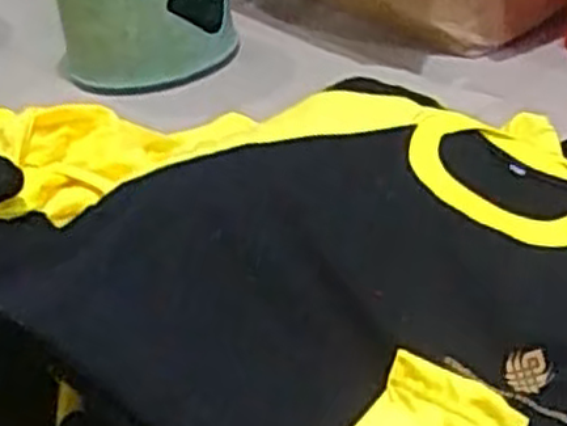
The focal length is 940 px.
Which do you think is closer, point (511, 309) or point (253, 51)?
point (511, 309)

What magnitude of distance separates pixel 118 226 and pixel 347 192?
0.186 m

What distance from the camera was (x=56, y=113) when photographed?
3.243 feet

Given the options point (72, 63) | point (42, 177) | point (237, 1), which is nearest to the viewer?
point (42, 177)

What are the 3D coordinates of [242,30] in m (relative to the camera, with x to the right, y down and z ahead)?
(-0.063, -0.281, 1.445)

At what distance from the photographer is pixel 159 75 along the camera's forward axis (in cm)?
130.3

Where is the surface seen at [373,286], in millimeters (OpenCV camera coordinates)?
(69, 55, 713)

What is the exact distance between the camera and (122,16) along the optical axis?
4.140 ft

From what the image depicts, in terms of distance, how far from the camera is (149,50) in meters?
1.291

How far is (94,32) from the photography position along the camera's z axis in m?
1.290

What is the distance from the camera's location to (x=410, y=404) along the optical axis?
2.010ft

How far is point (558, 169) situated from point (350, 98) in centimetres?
20.6

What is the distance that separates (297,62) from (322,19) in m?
0.171

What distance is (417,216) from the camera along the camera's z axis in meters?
0.722

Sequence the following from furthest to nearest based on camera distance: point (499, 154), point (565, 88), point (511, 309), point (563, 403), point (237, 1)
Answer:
point (237, 1), point (565, 88), point (499, 154), point (511, 309), point (563, 403)

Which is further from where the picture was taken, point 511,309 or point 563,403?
point 511,309

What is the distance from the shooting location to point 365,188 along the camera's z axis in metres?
0.743

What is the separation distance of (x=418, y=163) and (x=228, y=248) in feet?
0.536

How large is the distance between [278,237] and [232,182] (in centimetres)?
6.4

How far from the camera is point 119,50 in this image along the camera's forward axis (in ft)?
4.238

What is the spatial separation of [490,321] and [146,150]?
0.486 metres

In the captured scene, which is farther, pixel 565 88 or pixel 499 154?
pixel 565 88

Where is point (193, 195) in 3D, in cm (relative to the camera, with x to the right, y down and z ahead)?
(-7.2, -1.4, 76.8)
